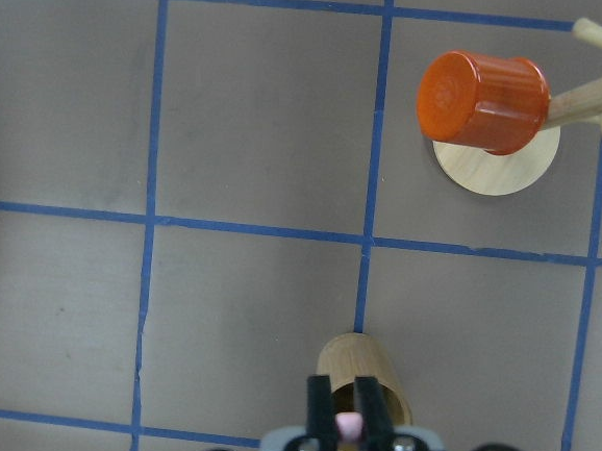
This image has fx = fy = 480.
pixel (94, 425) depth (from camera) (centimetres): 55.1
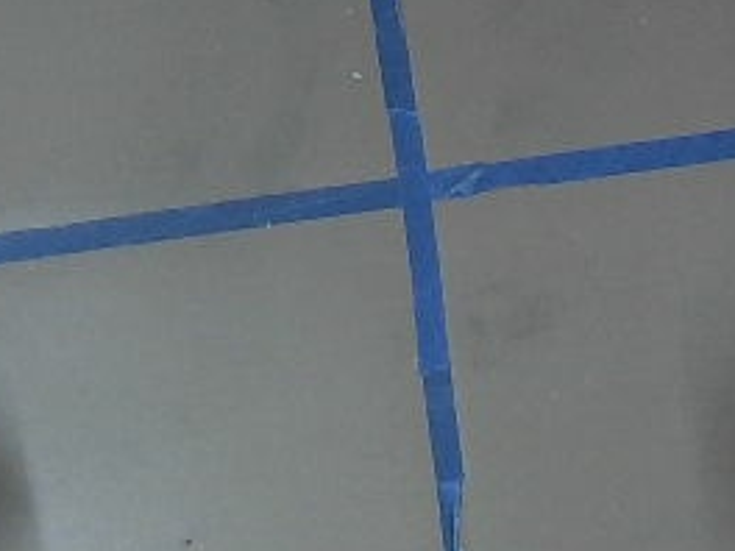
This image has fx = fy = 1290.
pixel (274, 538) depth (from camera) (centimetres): 44.5
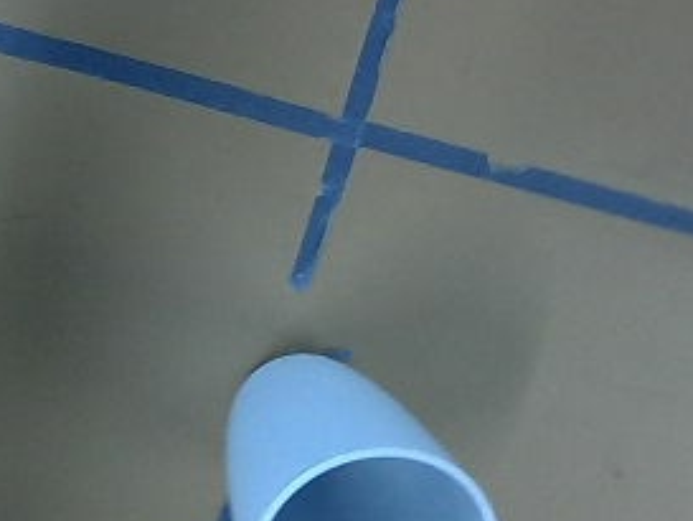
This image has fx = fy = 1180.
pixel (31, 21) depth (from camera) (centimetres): 40.2
